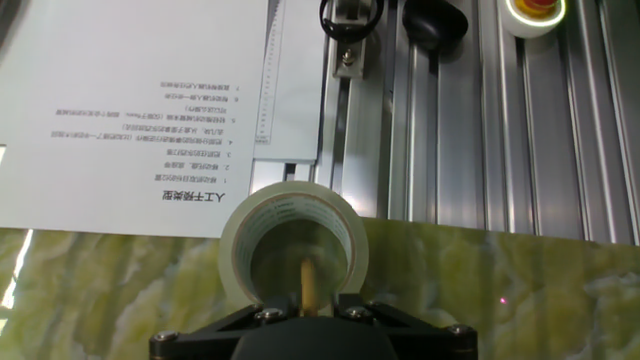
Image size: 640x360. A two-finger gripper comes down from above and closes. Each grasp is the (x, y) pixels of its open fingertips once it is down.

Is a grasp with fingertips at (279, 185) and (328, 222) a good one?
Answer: No

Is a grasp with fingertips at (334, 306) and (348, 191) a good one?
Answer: Yes

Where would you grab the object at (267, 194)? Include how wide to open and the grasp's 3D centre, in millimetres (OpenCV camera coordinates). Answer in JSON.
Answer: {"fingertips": [[301, 167], [303, 242]], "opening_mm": 58, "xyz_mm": [-15, 21, 334]}

